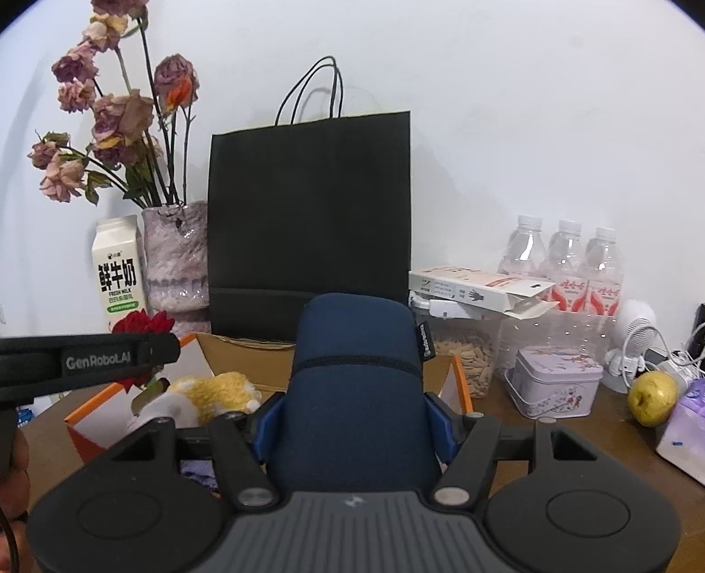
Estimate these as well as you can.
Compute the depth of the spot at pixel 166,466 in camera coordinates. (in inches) 2 in
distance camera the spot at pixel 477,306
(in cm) 32 cm
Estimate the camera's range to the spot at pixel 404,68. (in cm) 40 cm
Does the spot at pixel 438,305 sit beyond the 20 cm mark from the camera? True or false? true
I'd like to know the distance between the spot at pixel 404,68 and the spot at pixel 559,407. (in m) 0.48 m
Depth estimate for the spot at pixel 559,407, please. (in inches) 12 in
